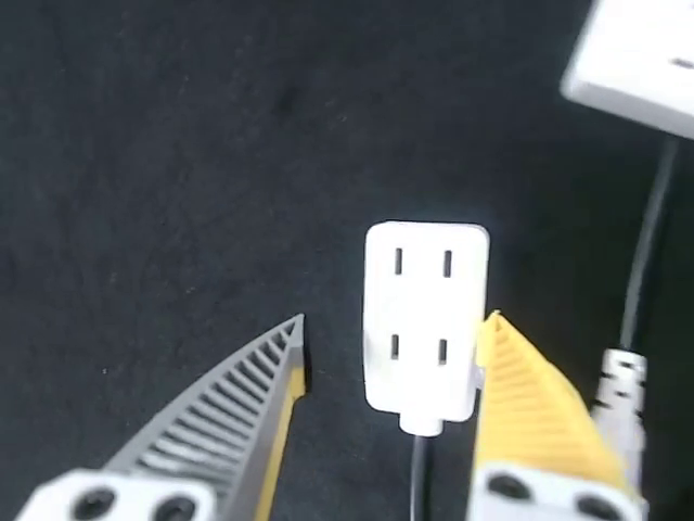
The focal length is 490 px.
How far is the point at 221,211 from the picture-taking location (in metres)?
0.16

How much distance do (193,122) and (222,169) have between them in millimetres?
19

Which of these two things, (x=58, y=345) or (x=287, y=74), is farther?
(x=58, y=345)

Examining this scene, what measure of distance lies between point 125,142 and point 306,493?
0.13m

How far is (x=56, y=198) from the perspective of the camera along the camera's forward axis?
0.18m

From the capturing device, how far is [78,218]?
17.4 cm

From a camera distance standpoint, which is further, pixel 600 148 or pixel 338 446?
pixel 338 446

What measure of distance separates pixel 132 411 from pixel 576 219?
0.15 m

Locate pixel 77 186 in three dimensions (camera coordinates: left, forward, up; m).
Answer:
(0.090, 0.174, 0.024)

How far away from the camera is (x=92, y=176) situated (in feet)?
0.56

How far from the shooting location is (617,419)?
121mm

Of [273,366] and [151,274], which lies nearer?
[273,366]

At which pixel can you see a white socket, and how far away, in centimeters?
(426,321), 11.8 centimeters

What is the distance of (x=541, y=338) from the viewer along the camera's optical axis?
0.13m

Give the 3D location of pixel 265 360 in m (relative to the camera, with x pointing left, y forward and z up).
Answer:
(0.015, 0.108, -0.023)

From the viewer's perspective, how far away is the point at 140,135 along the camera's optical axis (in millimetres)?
166

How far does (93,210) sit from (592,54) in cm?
15.6

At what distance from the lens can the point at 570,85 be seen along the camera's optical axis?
0.12 m

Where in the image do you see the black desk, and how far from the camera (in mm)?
[164,164], 164 mm
